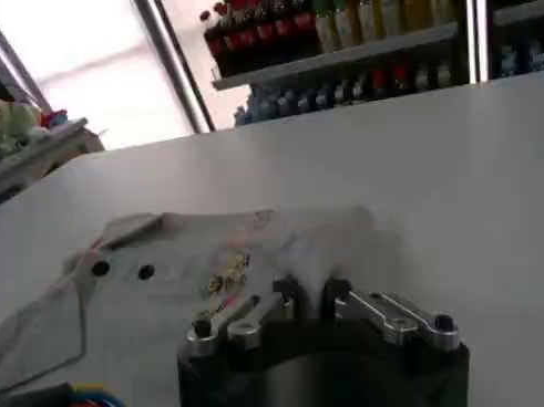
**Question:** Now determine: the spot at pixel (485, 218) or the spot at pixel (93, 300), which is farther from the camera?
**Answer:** The spot at pixel (93, 300).

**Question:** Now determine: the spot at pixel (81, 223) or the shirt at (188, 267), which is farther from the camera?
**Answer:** The spot at pixel (81, 223).

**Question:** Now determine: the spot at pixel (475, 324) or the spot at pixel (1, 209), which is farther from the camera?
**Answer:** The spot at pixel (1, 209).

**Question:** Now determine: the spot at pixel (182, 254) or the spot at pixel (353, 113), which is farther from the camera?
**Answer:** The spot at pixel (353, 113).

